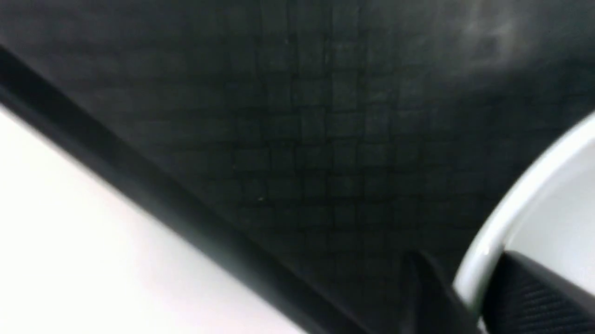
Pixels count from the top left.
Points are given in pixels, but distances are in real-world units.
point <293, 208> to point <385, 217> straight line - 1.3 inches
point <385, 217> camera depth - 6.1 inches
camera range gap point <279, 199> over point <275, 40> - 0.8 inches
est. distance point <279, 199> to point <171, 170> - 1.6 inches
point <293, 208> distance from lens - 6.2 inches
distance point <503, 48> to point <92, 136> - 5.6 inches
